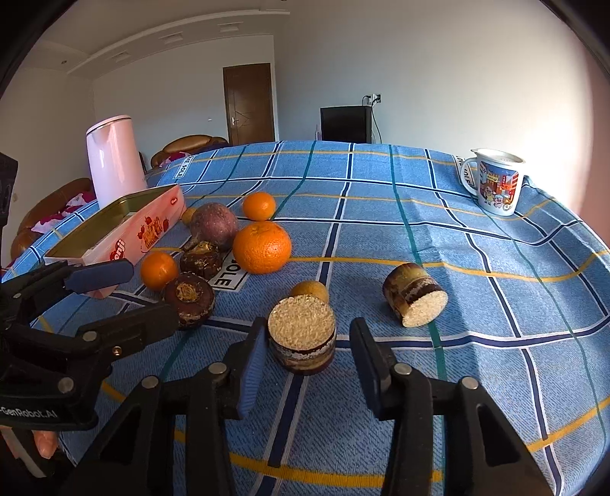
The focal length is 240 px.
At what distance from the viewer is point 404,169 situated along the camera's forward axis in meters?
0.379

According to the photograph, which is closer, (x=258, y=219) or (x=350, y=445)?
(x=350, y=445)

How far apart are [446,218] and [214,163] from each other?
46.6 centimetres

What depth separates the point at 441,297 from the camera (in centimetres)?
12.2

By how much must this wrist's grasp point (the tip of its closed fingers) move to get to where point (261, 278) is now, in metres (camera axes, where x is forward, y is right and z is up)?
(0.055, -0.038, 0.024)

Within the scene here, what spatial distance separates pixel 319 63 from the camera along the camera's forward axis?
6.253 feet

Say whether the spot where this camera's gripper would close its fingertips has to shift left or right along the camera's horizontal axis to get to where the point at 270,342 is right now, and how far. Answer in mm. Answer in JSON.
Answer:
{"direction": "left", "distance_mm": 19}

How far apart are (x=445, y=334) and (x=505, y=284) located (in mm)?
103

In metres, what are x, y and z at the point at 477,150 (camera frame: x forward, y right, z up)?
(0.282, 0.284, 0.187)

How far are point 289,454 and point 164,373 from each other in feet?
0.281

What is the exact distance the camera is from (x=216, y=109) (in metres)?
3.319

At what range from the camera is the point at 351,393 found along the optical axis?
0.103m

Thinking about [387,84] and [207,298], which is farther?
[387,84]

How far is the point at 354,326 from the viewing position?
0.340 ft

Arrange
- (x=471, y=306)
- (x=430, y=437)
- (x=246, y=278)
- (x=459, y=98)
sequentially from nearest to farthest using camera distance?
(x=430, y=437), (x=471, y=306), (x=246, y=278), (x=459, y=98)

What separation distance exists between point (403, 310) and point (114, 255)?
0.257m

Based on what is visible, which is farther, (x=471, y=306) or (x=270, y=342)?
(x=471, y=306)

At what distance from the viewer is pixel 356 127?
1490mm

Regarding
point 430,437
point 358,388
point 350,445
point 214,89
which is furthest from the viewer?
point 214,89

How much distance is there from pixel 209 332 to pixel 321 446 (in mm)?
98

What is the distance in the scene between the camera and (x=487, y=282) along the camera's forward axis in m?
0.161

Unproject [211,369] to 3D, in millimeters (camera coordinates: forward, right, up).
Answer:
(73, -35, -38)

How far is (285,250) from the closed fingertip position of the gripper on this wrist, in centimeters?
7.1

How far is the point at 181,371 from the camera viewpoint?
113 millimetres

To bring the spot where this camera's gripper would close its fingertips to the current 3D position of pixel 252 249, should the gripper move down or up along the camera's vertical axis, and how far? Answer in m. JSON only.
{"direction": "up", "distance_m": 0.046}

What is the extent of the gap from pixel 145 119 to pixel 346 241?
4.641m

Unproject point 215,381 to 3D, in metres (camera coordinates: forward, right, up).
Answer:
(0.067, -0.031, -0.040)
